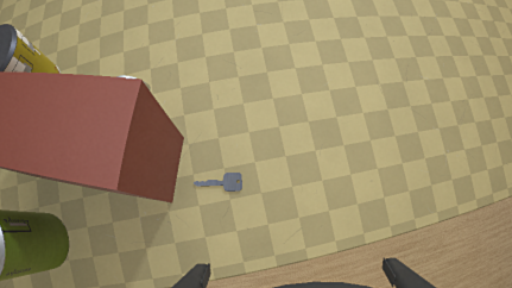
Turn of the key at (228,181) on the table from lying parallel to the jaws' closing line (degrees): 1
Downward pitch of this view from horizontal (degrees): 77
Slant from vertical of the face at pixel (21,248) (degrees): 0
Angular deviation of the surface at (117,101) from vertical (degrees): 90
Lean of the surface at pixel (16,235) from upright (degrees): 0
